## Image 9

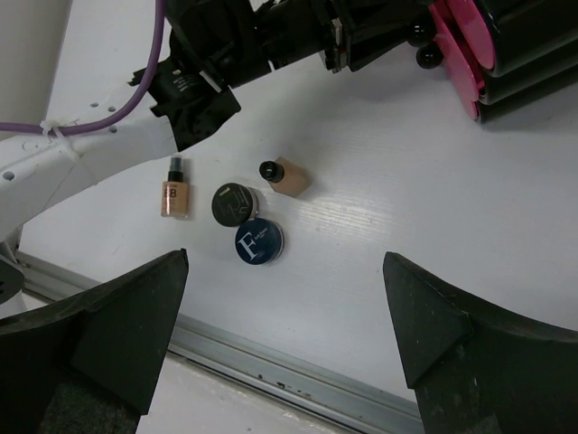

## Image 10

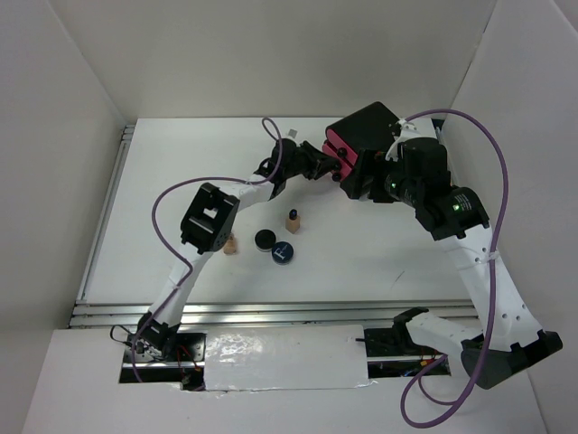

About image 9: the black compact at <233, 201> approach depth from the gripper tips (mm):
246
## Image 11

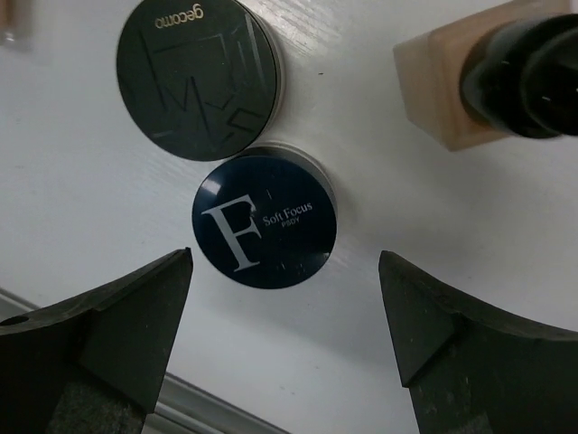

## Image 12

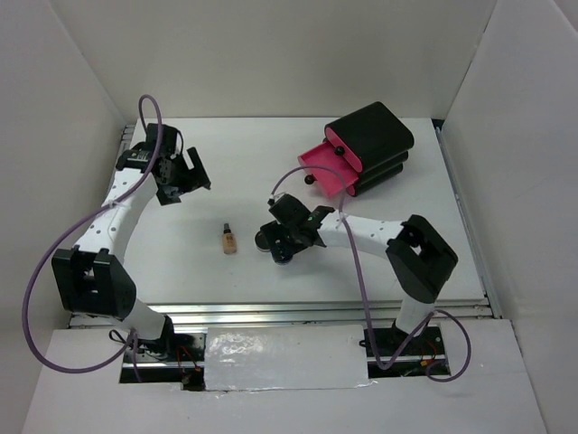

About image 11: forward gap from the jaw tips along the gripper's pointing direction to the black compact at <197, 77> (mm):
39
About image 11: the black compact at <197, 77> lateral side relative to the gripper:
left
